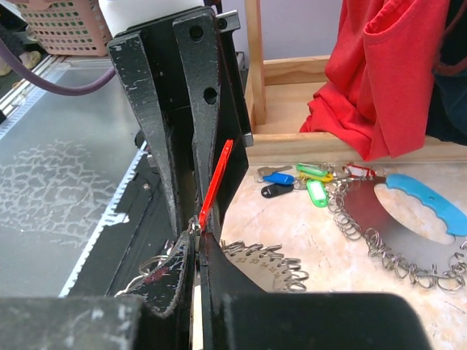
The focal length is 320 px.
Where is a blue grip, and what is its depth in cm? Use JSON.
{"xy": [279, 179], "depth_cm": 47.0}
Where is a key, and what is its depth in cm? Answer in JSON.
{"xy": [263, 172], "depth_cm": 48.9}
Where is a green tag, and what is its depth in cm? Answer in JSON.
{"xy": [317, 192], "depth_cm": 44.4}
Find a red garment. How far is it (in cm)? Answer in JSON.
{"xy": [382, 59], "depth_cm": 31.4}
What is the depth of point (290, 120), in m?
0.56
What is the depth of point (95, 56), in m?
0.86
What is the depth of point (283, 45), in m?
0.73
